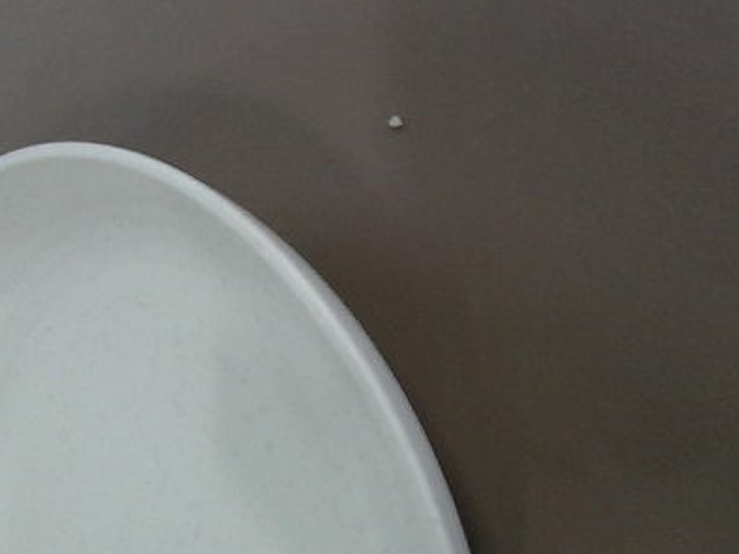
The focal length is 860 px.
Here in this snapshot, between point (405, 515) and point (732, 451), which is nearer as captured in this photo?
point (732, 451)

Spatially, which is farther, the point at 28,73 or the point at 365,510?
the point at 28,73

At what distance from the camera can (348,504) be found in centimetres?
18.5

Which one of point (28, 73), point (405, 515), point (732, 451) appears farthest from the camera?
point (28, 73)

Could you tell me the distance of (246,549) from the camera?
0.666ft

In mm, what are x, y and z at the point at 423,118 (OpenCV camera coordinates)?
(11, -33, 176)

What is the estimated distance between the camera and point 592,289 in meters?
0.162

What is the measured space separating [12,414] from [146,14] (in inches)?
4.53

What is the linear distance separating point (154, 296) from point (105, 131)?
0.157ft

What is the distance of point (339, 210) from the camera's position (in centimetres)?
18.9

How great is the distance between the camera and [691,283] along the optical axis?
153 millimetres

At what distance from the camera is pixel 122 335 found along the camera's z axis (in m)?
0.216

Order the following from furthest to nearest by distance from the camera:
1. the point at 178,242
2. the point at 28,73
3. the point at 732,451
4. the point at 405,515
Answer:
the point at 28,73 → the point at 178,242 → the point at 405,515 → the point at 732,451

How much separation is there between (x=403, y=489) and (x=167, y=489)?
0.069 m

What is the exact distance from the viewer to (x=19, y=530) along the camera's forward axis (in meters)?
0.249

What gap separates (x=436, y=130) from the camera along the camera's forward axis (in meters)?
0.175

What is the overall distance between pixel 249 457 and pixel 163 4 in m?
0.110

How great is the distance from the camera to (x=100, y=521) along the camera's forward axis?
23.0 centimetres

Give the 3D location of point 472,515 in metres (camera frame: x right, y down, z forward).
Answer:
(0.021, 0.049, 0.182)

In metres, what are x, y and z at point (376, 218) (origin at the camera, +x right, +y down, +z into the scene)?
(0.002, -0.013, 0.185)

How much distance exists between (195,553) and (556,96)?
0.136 m

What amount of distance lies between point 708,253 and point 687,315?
12mm
